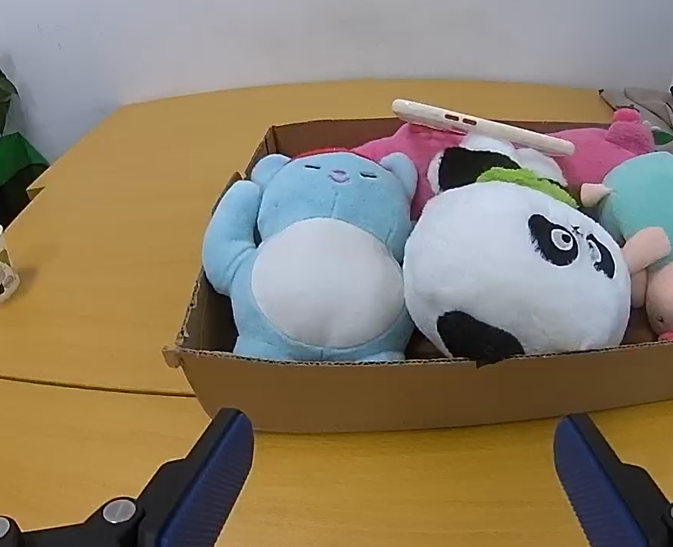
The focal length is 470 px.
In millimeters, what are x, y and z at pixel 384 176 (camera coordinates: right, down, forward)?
(34, -71, 341)

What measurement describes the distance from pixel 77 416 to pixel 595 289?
0.386 m

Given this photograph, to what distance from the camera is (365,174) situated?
330 mm

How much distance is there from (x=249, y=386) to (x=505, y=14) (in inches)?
35.11

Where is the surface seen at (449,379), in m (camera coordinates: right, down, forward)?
(0.062, 0.059, 0.252)

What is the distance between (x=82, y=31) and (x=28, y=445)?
3.121 feet

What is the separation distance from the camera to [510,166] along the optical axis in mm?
307

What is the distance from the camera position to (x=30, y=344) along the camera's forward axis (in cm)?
39.7

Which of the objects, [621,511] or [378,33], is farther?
[378,33]

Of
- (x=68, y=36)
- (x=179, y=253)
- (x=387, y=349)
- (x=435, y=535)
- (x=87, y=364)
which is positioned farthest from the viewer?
(x=68, y=36)

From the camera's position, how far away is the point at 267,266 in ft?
0.968

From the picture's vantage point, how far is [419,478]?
274 millimetres

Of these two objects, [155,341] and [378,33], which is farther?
[378,33]

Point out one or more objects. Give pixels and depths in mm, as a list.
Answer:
- white phone (477, 124): 331 mm
- panda (515, 277): 238 mm
- pink toy (592, 139): 370 mm
- blue bear (316, 254): 290 mm
- shallow cardboard box (462, 389): 259 mm

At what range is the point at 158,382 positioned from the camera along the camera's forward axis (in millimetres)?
351

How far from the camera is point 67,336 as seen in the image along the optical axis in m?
0.402

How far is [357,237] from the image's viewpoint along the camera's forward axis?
301 mm

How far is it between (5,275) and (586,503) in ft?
1.861
